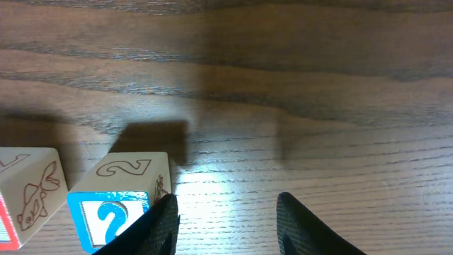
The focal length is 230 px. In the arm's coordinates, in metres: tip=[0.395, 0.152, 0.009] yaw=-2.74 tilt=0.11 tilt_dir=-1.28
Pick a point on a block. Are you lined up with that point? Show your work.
Block: pixel (33, 188)
Where the gripper would land: (223, 184)
Offset right in the picture ~ -0.079 m
Offset up in the picture ~ 0.009 m
Picture right, in the arm's axes = (cos(yaw), sin(yaw)) = (cos(-2.74), sin(-2.74)) = (-0.920, -0.391)
Picture up, in the arm's axes = (-sin(yaw), cos(yaw)) = (0.391, -0.920)
Move = offset right * picture right + offset up * picture up = -0.079 * (-0.920, -0.391) + 0.009 * (0.391, -0.920) = (0.076, 0.023) m
New position = tip + move = (0.395, 0.152) + (0.076, 0.023) = (0.471, 0.175) m
Length of the move = sqrt(0.076**2 + 0.023**2) = 0.079 m
Lined up (within 0.02 m)? 0.079 >= 0.02, so no
